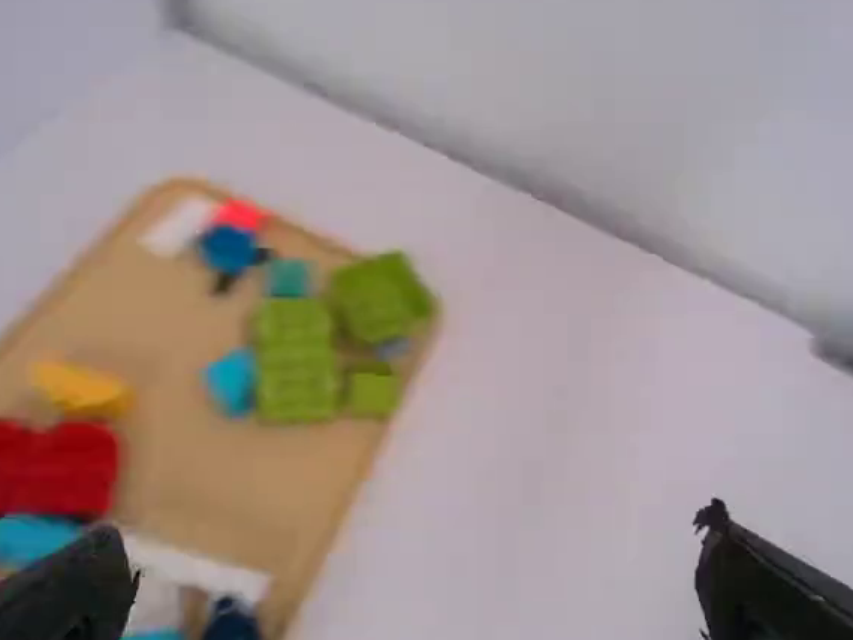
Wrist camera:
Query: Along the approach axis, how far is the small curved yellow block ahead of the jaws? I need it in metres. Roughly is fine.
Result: 0.24
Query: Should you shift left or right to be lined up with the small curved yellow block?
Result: left
